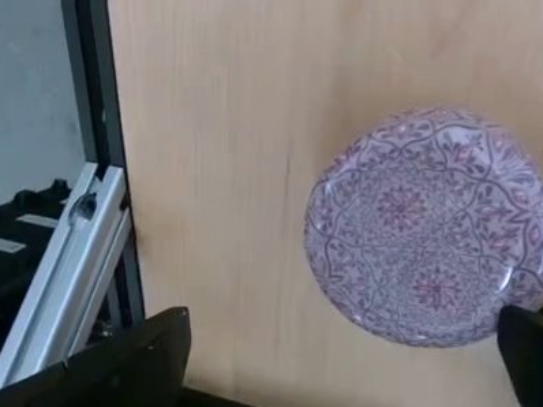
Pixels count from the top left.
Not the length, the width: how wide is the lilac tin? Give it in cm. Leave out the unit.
5.8
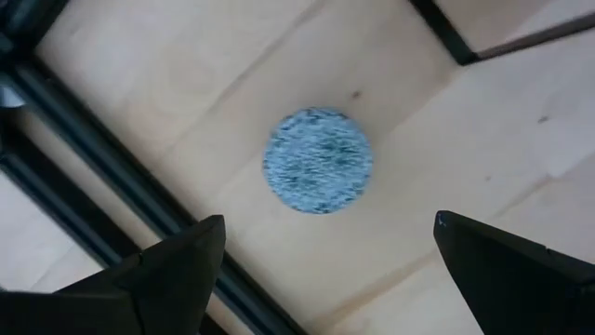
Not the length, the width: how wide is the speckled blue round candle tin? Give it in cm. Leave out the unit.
6.0
